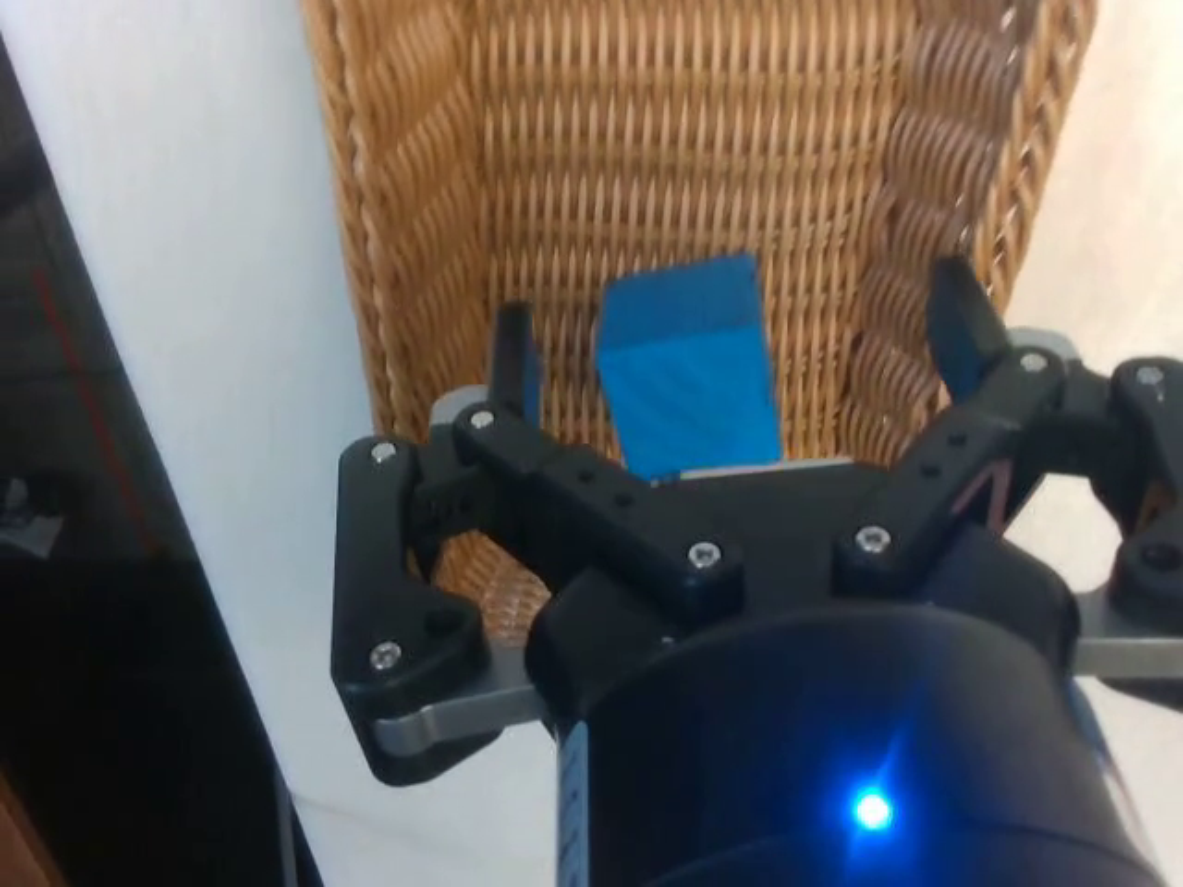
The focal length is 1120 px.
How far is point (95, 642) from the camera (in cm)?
154.7
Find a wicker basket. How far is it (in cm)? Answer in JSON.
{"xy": [536, 148], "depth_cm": 34.9}
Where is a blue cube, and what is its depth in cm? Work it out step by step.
Position in the image: (684, 364)
Endpoints: (601, 381), (768, 357)
Apparent size = sqrt((768 - 601)**2 + (381 - 357)**2) = 169 px
True size ~ 5.0 cm
Distance from the camera = focal length * true size / apparent size = 1120 * 5.0 / 169 = 33.1 cm
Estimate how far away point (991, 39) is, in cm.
29.3
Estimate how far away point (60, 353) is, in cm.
140.1
